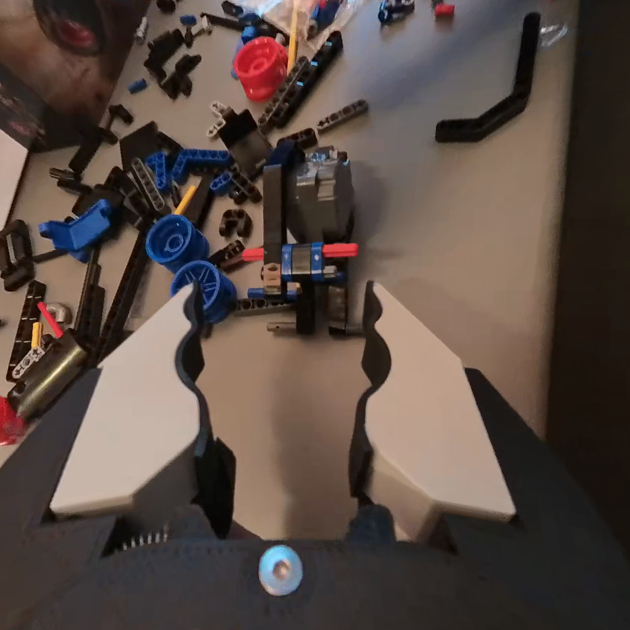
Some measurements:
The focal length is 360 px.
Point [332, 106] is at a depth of 0.223 meters.
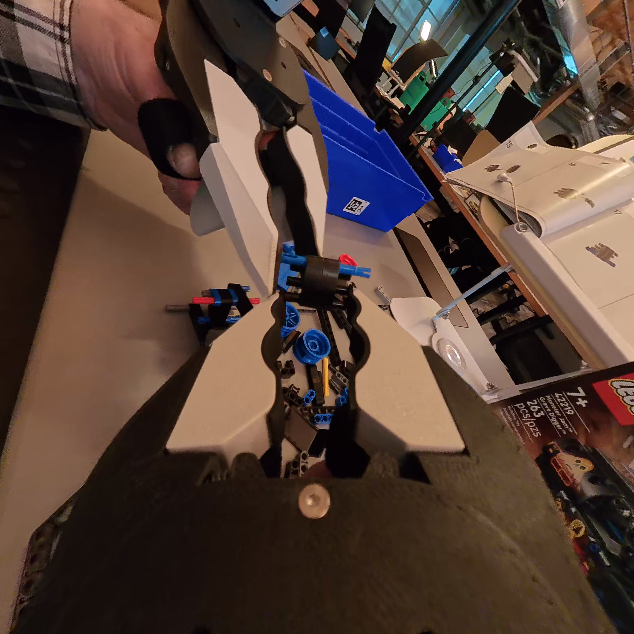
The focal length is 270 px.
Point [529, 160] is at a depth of 0.350 meters.
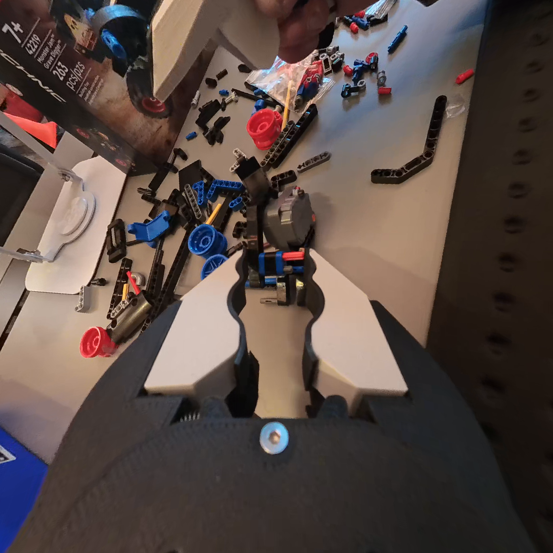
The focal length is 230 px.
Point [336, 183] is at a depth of 0.199 meters.
